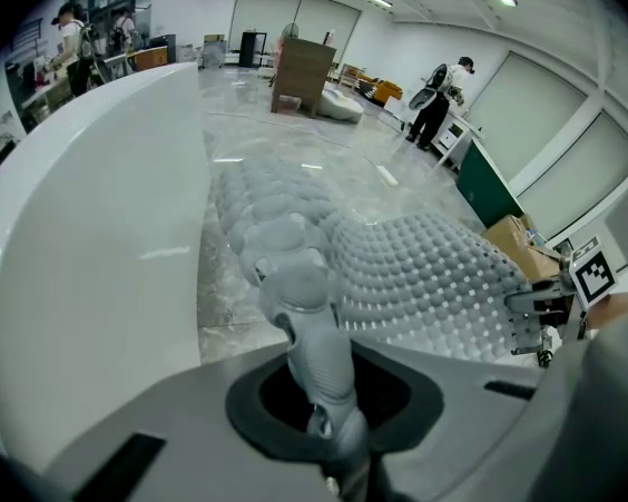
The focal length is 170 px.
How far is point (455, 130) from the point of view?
1.81 m

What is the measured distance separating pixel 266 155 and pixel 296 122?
75.2 centimetres

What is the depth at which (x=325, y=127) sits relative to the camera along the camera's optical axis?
153.4cm

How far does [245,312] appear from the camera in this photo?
54.7 centimetres

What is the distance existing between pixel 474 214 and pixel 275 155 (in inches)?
95.60

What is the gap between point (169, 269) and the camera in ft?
1.24

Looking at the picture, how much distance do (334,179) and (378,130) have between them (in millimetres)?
1748

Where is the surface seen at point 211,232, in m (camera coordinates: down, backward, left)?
(-0.081, -0.663, 0.438)

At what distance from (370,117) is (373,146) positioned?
1440 mm

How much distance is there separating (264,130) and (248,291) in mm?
1304

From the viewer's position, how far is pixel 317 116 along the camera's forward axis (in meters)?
1.68

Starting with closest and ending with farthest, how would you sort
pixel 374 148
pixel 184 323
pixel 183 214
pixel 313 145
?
pixel 184 323 → pixel 183 214 → pixel 313 145 → pixel 374 148

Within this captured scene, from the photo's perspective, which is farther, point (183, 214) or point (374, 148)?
point (374, 148)

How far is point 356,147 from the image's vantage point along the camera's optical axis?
4.758 ft

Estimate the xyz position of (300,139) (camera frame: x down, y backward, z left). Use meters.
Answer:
(-0.913, -1.246, 0.124)

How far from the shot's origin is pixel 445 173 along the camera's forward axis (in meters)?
2.05

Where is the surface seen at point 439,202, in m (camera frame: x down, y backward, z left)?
(-0.498, -1.392, -1.234)

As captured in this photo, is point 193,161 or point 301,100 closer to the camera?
point 193,161

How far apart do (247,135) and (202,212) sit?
84.1cm

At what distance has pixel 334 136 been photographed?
1453 millimetres

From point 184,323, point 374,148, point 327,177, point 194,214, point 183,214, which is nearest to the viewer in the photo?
point 184,323

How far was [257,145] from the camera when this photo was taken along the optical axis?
1069 millimetres

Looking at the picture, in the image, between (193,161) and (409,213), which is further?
(409,213)
